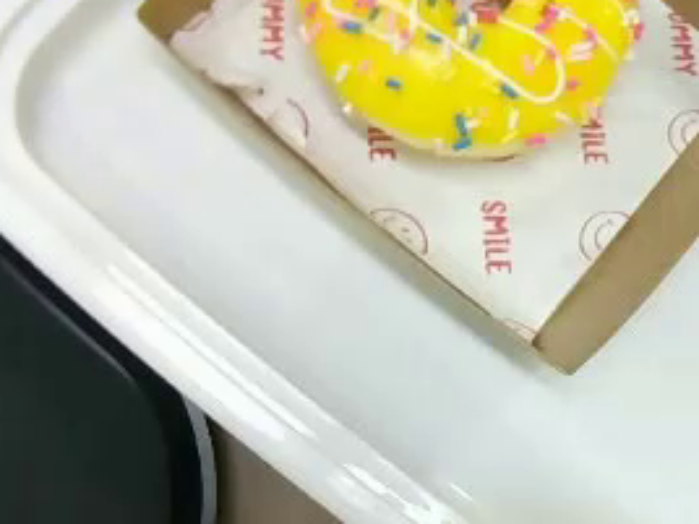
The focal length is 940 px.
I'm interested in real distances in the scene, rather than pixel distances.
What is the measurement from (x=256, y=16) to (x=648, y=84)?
116 mm

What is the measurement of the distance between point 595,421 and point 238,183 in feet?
0.380

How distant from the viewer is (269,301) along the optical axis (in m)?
0.247

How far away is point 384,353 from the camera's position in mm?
247

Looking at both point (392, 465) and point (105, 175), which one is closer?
point (392, 465)

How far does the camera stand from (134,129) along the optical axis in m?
0.253

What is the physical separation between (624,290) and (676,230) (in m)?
0.021

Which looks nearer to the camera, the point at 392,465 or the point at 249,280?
the point at 392,465

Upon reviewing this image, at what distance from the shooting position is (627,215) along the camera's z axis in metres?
0.257

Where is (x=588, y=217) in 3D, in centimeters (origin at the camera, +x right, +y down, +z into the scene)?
(6.6, -1.3, 25.7)

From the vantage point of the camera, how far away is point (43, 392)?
247 mm

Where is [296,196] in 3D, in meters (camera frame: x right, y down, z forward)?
(-0.015, -0.017, 0.253)

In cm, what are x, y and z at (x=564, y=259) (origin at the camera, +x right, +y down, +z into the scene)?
(5.9, -0.1, 25.4)

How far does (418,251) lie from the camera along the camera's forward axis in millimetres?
249

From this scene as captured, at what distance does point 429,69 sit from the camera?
228 mm

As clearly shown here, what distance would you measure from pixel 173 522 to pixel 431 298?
0.299 feet

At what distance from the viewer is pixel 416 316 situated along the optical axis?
24.9 centimetres

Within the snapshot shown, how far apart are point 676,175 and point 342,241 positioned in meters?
0.095

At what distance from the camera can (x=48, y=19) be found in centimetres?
24.4

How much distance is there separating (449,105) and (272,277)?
2.54 inches
